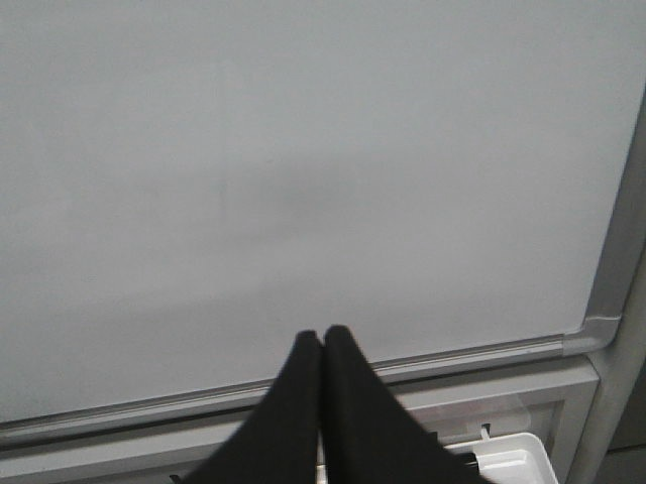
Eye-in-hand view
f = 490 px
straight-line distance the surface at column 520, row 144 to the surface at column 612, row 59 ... 47 millimetres
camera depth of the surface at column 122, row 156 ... 206 millimetres
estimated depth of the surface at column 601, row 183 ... 241 millimetres
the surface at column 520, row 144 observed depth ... 223 millimetres
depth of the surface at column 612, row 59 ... 204 millimetres
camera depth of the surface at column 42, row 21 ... 172 millimetres
